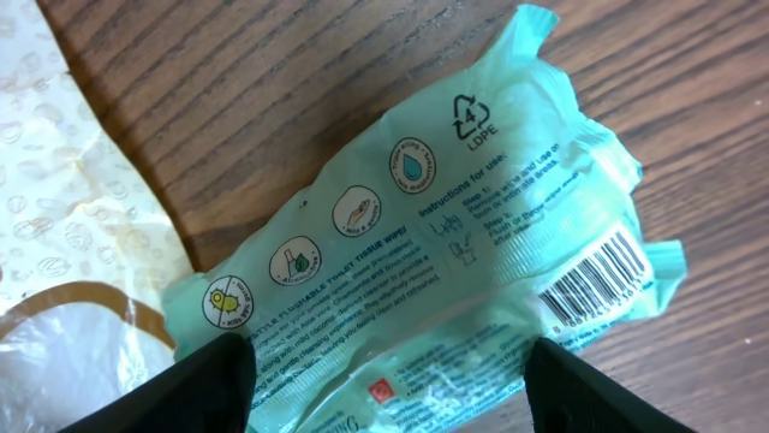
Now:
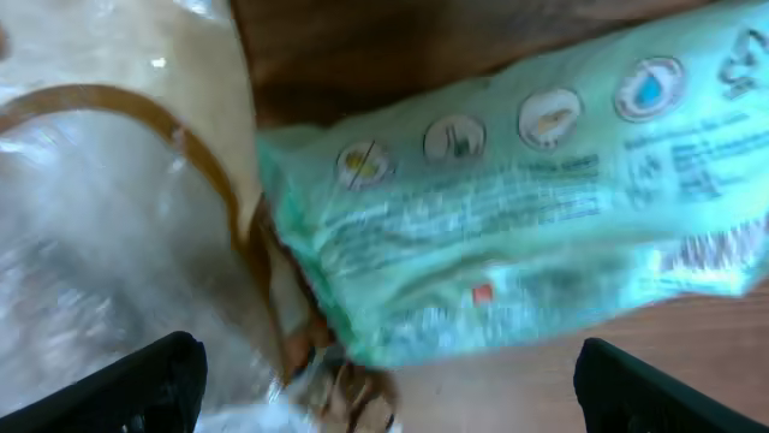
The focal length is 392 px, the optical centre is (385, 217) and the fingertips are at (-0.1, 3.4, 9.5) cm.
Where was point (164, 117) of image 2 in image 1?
[118, 297]
